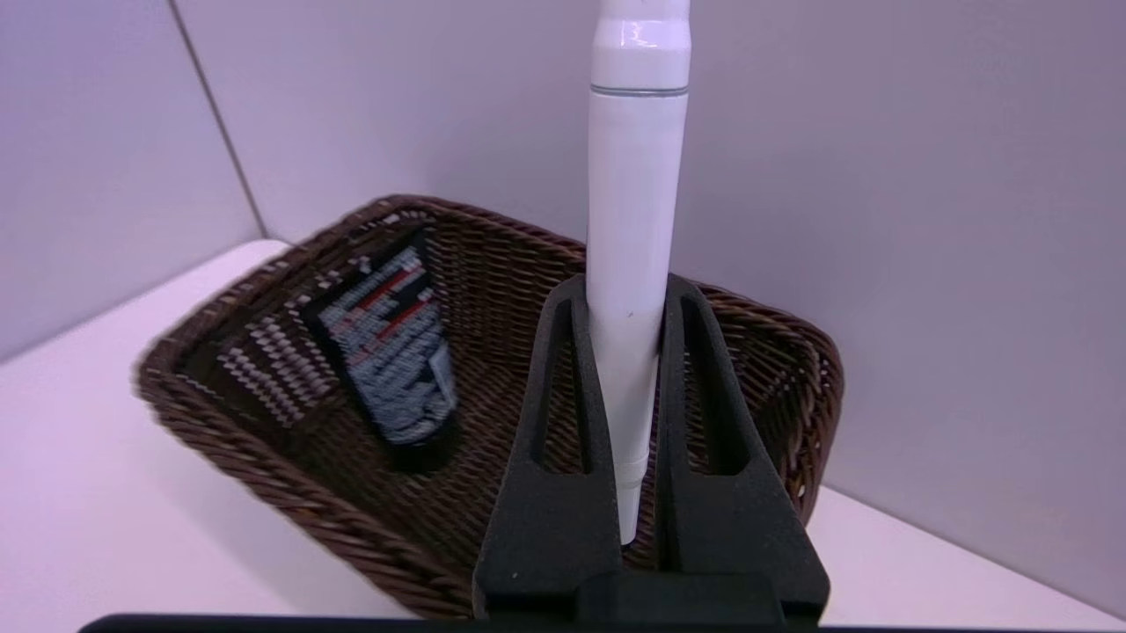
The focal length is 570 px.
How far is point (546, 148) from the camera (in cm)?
30.9
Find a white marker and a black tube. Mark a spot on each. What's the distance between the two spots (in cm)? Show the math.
White marker: pixel (636, 175), depth ≈ 9.0 cm
Black tube: pixel (386, 352), depth ≈ 27.5 cm
Offset in the image plane ≈ 10.5 cm
Depth offset = 27.5 - 9.0 = 18.5 cm
Distance = √(offset in the image plane² + depth offset²) = √(10.5² + 18.5²) = 21.3 cm
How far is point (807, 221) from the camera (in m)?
0.250
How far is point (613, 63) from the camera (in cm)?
8.2
